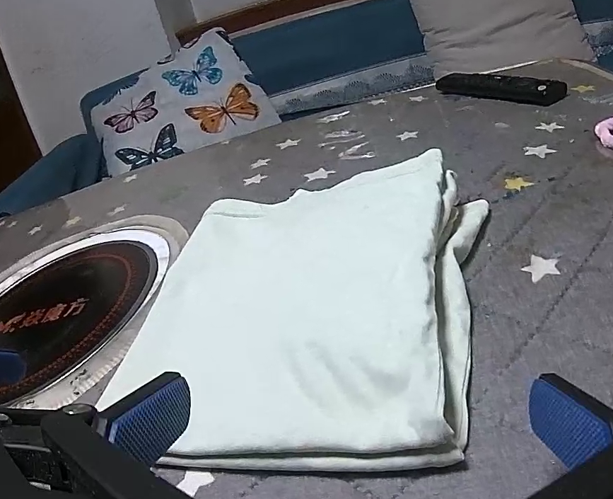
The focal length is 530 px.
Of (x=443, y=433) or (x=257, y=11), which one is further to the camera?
(x=257, y=11)

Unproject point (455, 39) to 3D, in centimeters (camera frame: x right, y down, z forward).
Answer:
(50.2, -72.5, 166.1)

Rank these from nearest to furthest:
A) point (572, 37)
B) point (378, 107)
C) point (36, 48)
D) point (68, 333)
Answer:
point (68, 333) → point (378, 107) → point (572, 37) → point (36, 48)

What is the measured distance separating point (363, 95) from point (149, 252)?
1584 mm

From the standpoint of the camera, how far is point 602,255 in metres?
0.252

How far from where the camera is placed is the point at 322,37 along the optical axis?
1.832m

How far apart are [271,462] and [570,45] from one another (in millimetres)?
1828

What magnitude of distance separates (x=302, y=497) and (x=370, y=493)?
0.089 feet

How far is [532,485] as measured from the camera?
160 millimetres

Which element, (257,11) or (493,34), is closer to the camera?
(493,34)

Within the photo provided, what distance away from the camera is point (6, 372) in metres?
0.246

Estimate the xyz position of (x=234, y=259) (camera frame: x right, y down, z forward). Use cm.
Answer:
(-4.5, 0.6, 32.6)

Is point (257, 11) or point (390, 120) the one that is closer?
point (390, 120)

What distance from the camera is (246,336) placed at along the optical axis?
0.844 ft

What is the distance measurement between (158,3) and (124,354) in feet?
6.760

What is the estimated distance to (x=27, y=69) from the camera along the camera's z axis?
2066mm

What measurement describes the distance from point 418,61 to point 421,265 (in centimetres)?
177.3

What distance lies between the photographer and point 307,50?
6.087 feet

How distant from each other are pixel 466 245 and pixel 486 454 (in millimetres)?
134

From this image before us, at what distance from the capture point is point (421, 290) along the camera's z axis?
22.9 centimetres

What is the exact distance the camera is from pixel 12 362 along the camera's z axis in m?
0.248

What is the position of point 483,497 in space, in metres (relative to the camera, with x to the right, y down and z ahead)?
(0.061, 0.088, 0.164)

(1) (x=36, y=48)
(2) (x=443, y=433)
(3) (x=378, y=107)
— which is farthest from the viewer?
(1) (x=36, y=48)
